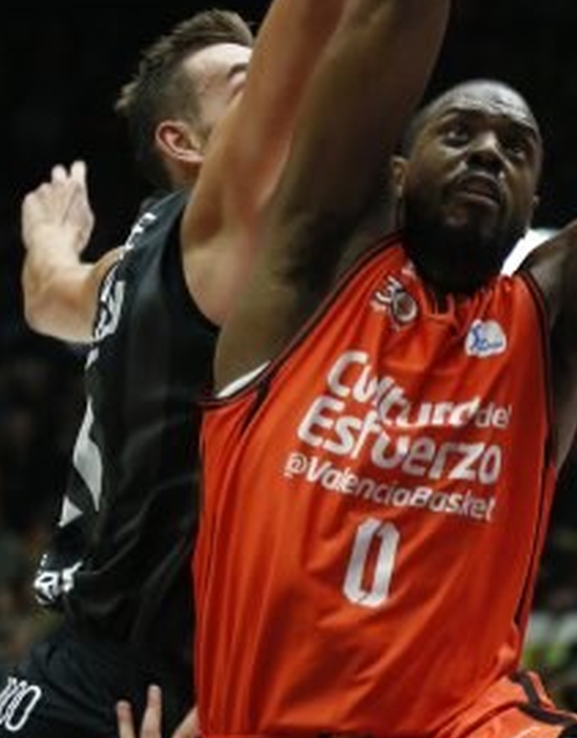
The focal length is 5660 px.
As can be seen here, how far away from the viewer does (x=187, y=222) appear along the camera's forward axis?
9.83m

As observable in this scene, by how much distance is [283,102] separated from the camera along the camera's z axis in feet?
30.8

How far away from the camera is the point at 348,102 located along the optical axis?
886 centimetres

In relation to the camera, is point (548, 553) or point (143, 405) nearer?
point (143, 405)

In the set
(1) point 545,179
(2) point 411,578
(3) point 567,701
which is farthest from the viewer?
(1) point 545,179

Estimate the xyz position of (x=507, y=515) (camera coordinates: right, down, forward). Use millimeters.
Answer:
(345, 231, 8931)

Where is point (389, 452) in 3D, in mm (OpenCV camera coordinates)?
(158, 130, 8847)

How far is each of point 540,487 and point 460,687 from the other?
412 millimetres

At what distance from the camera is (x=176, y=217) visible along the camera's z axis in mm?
10106

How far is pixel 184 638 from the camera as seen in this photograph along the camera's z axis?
1005 centimetres

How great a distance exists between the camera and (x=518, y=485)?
8.97 meters

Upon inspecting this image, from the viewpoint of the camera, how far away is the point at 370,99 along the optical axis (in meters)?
8.84

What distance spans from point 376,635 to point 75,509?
1684mm

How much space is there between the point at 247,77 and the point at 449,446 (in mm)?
1031

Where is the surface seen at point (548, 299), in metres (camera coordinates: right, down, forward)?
(0.42, -0.11, 9.25)

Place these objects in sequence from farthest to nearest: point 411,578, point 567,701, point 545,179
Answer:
point 545,179, point 567,701, point 411,578

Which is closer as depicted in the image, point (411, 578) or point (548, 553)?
point (411, 578)

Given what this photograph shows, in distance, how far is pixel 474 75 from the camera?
128 ft

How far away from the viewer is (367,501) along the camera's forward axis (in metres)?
8.83

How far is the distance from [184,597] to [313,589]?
4.09 feet

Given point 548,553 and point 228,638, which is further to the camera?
point 548,553

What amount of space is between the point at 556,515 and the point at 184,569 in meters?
19.1

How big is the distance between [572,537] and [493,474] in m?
19.2
